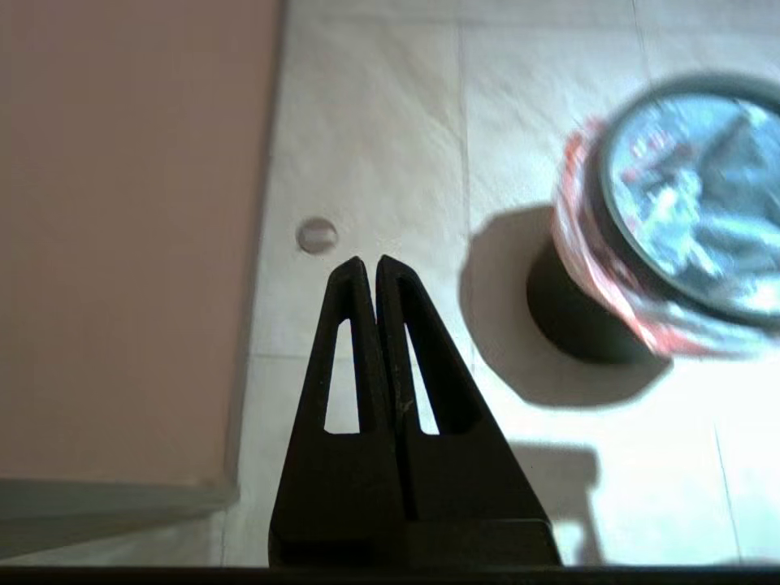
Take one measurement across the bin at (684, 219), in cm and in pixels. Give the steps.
Actual size ≈ 25.1 cm
Opposite edges: (684, 77), (684, 352)
Size in pixels = 352 - 77 = 275 px
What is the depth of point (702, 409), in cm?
66.5
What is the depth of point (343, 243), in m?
0.766
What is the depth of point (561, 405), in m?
0.673
